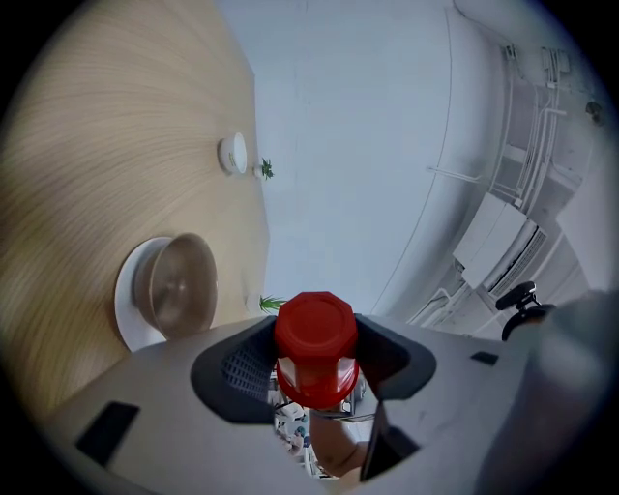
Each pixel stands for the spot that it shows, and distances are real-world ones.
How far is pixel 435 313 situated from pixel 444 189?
211.2 cm

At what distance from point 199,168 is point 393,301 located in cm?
289.7

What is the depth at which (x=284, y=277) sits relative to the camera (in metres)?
1.405

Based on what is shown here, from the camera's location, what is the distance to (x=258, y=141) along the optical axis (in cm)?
69.8

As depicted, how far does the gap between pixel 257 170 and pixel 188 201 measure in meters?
0.513

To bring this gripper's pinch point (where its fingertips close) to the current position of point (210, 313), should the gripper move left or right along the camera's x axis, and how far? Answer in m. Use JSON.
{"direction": "left", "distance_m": 0.138}

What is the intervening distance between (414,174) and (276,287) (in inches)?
65.27

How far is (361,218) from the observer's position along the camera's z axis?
1.148 m

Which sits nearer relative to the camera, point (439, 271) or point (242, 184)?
point (242, 184)

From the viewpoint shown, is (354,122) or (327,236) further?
(327,236)

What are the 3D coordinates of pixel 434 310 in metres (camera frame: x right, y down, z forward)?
(2.045, 1.109, 1.903)

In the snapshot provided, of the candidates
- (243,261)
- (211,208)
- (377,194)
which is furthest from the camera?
(377,194)

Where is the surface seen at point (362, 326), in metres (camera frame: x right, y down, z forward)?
(0.029, 0.048, 0.077)

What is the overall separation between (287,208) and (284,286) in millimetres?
869

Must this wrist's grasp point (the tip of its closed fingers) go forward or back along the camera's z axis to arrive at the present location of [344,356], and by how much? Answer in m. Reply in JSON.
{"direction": "back", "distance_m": 0.041}

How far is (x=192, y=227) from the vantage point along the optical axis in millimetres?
199

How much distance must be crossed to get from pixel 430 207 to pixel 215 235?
1.698 metres

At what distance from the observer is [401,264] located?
166.1 centimetres

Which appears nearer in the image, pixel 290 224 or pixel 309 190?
pixel 309 190

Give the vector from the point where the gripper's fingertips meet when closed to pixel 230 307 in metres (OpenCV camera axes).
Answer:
(-0.208, 0.100, 0.201)

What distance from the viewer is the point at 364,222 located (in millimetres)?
1175

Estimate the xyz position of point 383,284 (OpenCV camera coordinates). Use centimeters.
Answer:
(97.9, 55.3, 186.9)

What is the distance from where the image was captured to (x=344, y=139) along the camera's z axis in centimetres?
77.1

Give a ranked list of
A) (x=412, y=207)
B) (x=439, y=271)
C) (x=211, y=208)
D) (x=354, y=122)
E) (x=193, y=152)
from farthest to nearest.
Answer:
(x=439, y=271), (x=412, y=207), (x=354, y=122), (x=211, y=208), (x=193, y=152)

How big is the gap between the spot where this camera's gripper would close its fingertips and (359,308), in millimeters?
2441

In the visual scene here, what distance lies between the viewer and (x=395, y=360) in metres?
0.049

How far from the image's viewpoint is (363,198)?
103.8cm
